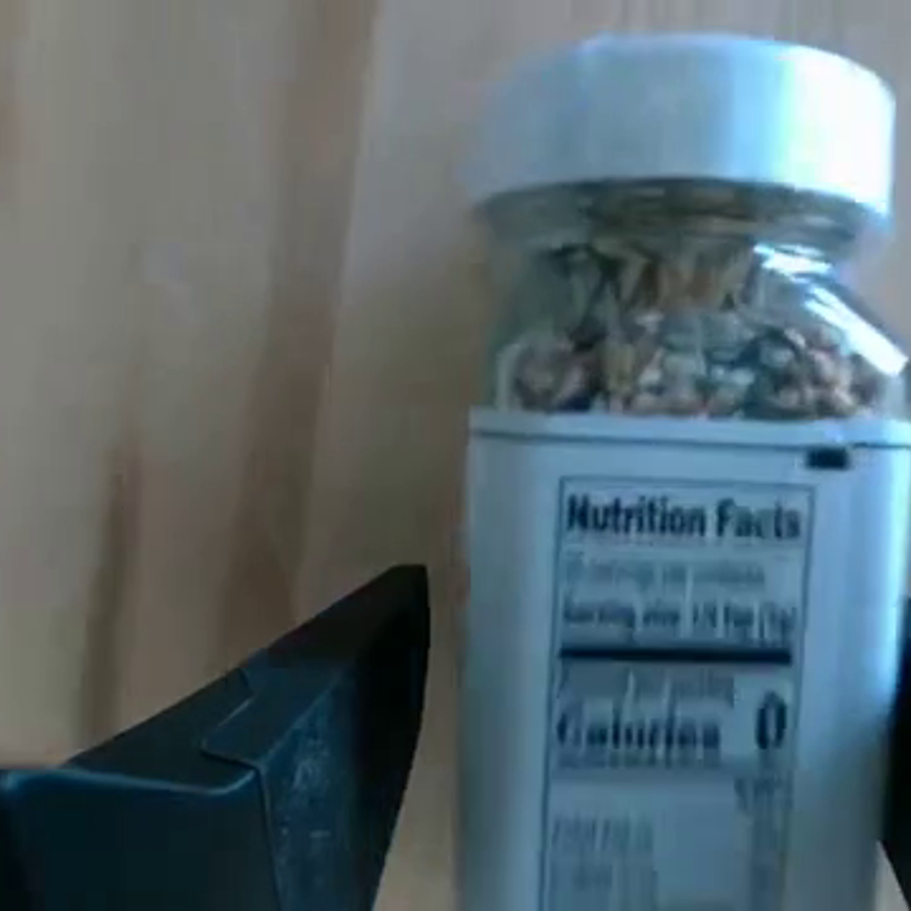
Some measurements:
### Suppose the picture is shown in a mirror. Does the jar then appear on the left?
yes

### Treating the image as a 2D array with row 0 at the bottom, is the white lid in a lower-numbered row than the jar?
no

